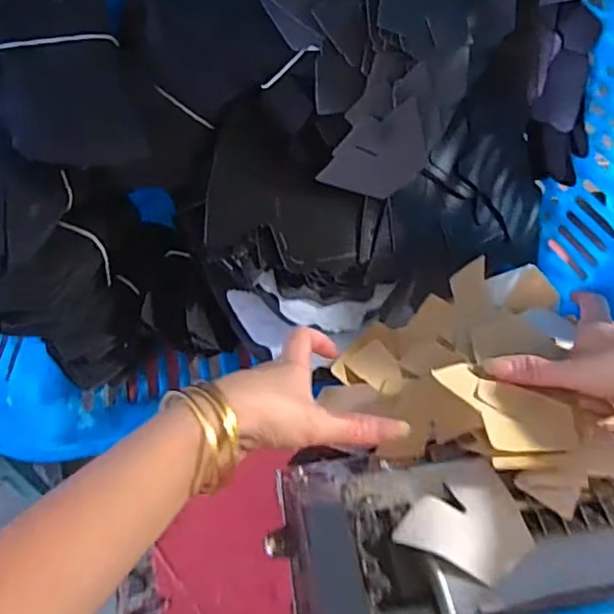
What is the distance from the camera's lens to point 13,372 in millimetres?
458

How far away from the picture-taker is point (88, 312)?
0.454 metres

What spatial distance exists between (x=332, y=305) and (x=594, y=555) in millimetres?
219

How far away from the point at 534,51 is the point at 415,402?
0.911 feet

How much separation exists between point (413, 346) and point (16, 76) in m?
0.348

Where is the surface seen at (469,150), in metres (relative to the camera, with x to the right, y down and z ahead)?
(0.124, -0.123, 0.456)

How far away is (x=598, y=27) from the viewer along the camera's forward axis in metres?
0.412

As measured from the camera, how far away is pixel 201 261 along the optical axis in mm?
453

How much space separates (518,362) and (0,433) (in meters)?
0.368

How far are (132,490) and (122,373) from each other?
204 millimetres

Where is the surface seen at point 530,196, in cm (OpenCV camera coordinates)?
(18.4, -9.4, 49.9)

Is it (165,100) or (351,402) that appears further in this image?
(351,402)

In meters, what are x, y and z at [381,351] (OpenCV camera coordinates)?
(0.059, 0.032, 0.499)

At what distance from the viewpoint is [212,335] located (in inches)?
18.60

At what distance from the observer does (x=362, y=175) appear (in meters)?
0.406

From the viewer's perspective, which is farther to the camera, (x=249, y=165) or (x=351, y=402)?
(x=351, y=402)

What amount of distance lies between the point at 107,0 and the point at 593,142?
0.369 meters

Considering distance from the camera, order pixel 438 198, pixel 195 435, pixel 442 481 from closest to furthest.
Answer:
pixel 195 435, pixel 442 481, pixel 438 198

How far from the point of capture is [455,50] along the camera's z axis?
38.1cm

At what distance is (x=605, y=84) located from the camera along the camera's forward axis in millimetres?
428

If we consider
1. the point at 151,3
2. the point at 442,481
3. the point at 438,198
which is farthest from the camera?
the point at 438,198

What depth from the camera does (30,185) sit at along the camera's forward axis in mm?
374

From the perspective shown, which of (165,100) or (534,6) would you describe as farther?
(534,6)
